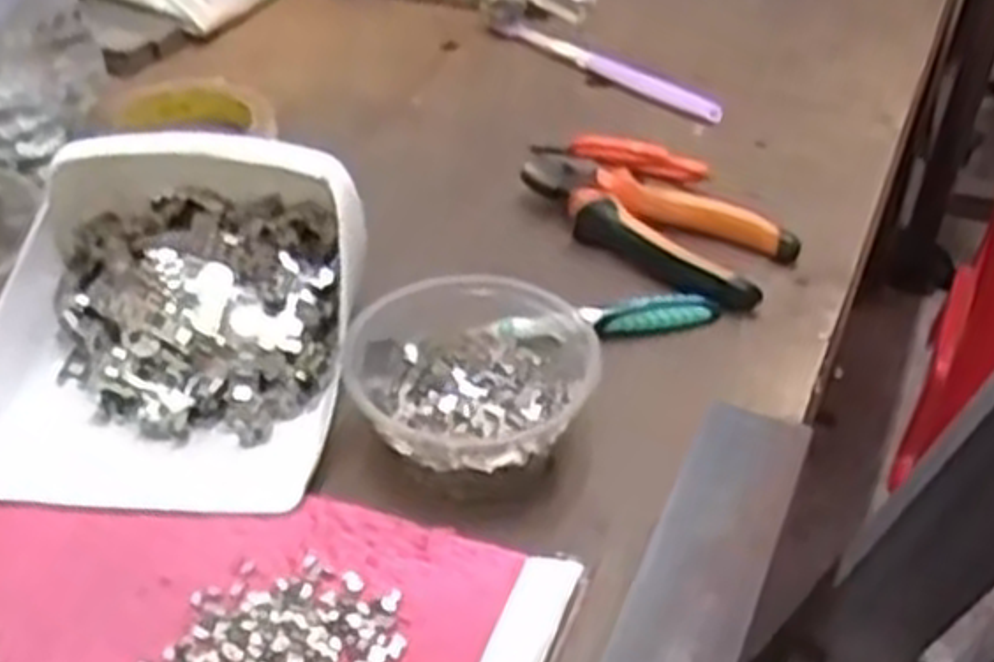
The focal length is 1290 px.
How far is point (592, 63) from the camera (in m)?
0.82
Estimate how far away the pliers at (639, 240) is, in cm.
67.6
